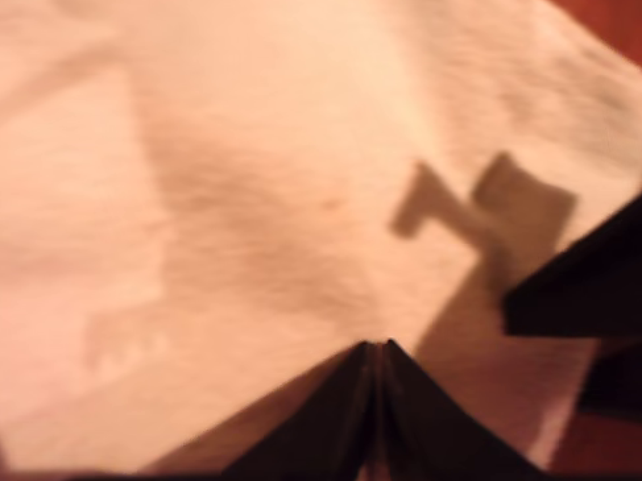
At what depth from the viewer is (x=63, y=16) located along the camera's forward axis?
116 millimetres

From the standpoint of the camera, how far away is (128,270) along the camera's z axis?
116 mm

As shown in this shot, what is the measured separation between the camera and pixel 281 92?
13.1 cm

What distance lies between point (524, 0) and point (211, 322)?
0.123 metres

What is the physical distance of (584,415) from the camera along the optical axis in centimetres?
15.9

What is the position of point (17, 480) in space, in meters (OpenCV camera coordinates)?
(-0.051, 0.041, 0.106)

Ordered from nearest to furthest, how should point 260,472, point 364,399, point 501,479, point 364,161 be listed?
point 501,479 < point 260,472 < point 364,399 < point 364,161

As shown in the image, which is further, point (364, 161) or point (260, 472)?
point (364, 161)

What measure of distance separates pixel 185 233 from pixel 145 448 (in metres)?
0.041

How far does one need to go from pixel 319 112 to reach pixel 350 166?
0.046 feet

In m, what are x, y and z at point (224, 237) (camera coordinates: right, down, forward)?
(-0.020, -0.001, 0.123)

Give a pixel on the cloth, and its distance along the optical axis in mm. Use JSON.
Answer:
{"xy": [256, 106], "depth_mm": 129}

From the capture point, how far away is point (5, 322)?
108 mm

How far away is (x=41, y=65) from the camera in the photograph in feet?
0.374

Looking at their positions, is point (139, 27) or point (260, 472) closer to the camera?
point (260, 472)

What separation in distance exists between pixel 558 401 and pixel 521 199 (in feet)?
0.176

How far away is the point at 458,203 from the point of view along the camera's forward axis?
14.5 cm

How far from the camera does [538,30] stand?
16.5 centimetres
